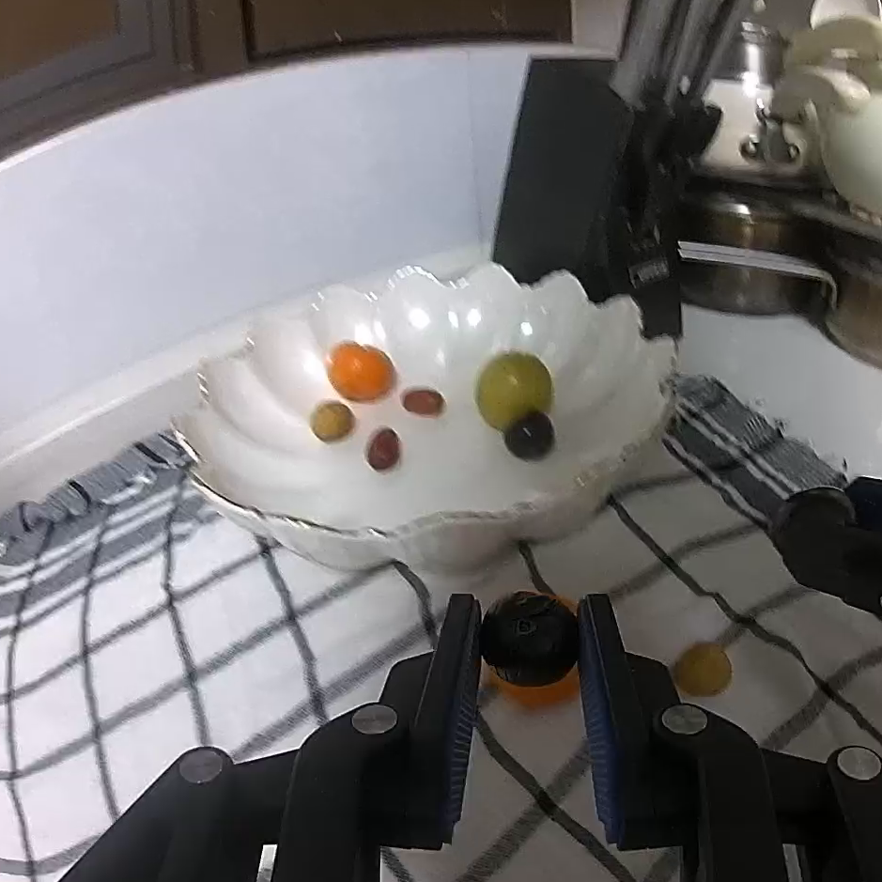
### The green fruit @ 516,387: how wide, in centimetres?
4.8

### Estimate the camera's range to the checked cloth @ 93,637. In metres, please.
0.245

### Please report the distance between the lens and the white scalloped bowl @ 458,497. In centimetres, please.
31.9

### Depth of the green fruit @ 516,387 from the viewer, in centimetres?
34.2

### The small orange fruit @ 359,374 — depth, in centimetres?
37.9

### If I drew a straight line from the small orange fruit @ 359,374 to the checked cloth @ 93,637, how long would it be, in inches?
9.6

